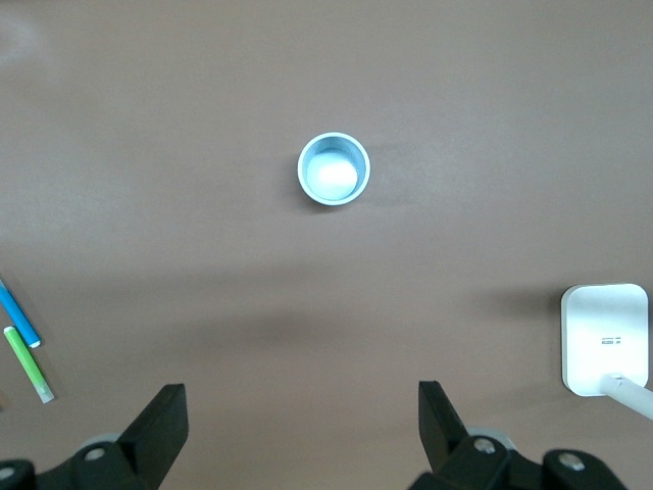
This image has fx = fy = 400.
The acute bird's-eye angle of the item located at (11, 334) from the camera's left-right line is 66 degrees.
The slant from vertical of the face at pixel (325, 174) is 87 degrees.
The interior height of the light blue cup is 8.4 cm.
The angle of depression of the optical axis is 85 degrees.
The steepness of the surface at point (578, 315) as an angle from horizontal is 1 degree.
